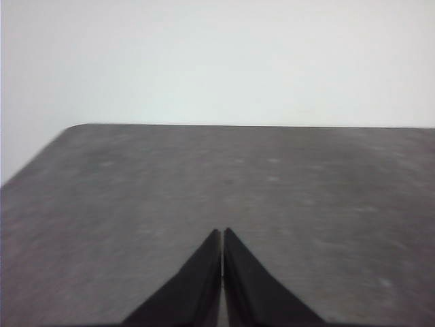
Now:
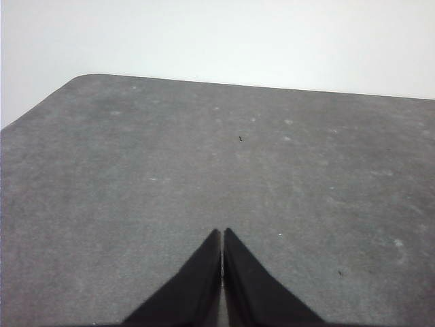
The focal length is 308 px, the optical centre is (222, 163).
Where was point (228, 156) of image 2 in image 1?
[217, 201]
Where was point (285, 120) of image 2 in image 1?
[270, 160]
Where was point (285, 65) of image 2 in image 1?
[267, 104]
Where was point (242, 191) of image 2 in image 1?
hidden
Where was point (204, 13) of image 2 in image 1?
[187, 63]
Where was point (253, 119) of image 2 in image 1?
[240, 160]
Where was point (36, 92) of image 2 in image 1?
[27, 144]
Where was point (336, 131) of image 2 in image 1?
[319, 168]
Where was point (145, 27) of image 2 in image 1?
[132, 79]
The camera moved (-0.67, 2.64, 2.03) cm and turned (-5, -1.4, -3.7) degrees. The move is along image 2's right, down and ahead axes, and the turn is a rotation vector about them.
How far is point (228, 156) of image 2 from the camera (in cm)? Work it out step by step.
Match in image 1: (217, 201)
Lens distortion: small
Without the rotation = (217, 201) rotated by (5, 1.4, 3.7) degrees = (223, 174)
Parallax in y = 174 − 156 = 18 px
Pixels from centre = 174 − 163 = 11 px
Depth = (focal length × move down − pixels from centre × move ahead) ÷ parallax = (308 × 2.64 − 11 × 2.03) ÷ 18 = (813.12 − 22.33) ÷ 18 = 790.79 ÷ 18 = 43.9 cm
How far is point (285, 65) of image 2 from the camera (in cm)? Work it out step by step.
Match in image 1: (267, 104)
Lens distortion: small
Without the rotation = (267, 104) rotated by (5, 1.4, 3.7) degrees = (280, 79)
Parallax in y = 79 − 65 = 14 px
Pixels from centre = 79 − 163 = -84 px
Depth = (focal length × move down − pixels from centre × move ahead) ÷ parallax = (308 × 2.64 − (-84) × 2.03) ÷ 14 = (813.12 − (-170.52)) ÷ 14 = 983.64 ÷ 14 = 70.3 cm
